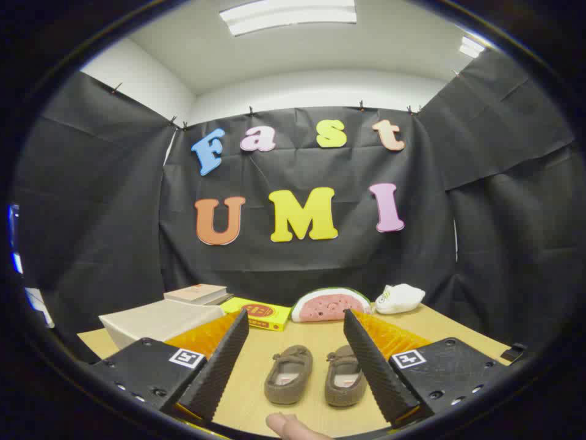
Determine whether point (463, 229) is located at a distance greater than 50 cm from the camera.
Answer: yes
